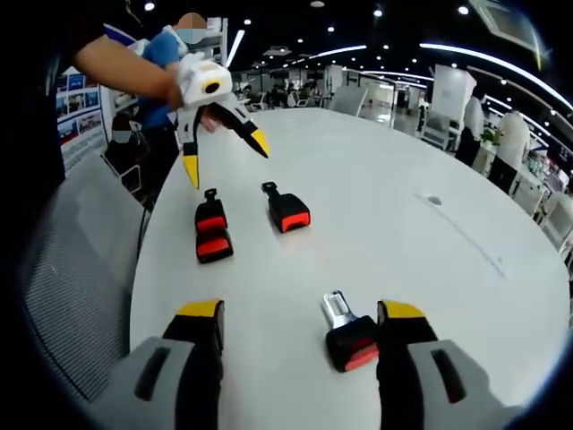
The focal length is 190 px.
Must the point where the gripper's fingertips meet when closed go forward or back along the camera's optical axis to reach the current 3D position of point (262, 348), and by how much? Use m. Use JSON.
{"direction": "forward", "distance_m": 0.030}

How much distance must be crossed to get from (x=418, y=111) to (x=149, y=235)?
5.997m

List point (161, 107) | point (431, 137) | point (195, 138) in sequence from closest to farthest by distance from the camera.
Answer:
point (195, 138), point (161, 107), point (431, 137)

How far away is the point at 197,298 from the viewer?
19.6cm

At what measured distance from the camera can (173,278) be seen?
0.216 meters

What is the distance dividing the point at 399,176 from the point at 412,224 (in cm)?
20.8

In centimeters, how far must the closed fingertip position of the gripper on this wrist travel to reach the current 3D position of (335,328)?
6.4

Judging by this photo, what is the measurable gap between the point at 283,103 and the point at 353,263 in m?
5.981

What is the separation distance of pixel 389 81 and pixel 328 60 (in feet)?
7.312

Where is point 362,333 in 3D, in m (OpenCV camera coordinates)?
(0.062, 0.103, 0.140)

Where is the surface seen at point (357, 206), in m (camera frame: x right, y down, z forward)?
(0.118, -0.024, 0.335)

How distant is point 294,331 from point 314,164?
41.3 cm

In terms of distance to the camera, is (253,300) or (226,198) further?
(226,198)

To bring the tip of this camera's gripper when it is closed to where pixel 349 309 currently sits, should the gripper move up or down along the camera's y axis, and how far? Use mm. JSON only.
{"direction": "down", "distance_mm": 34}

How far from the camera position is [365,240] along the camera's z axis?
26.9 cm

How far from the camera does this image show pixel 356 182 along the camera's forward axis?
40.8 cm

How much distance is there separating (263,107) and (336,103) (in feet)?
11.925

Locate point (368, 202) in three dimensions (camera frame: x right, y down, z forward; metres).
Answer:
(0.145, -0.033, 0.346)

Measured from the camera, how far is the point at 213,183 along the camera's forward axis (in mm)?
422

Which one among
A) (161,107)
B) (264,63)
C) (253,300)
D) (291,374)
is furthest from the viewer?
(264,63)

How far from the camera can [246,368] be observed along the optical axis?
13.7cm

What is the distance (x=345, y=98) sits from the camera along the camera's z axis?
1406mm

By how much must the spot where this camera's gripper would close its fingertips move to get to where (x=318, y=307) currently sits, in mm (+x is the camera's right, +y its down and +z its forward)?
(23, 36, 66)

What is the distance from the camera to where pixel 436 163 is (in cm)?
55.7

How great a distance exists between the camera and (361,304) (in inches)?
7.50

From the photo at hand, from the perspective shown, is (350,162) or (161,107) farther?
(161,107)

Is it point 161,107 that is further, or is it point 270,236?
point 161,107
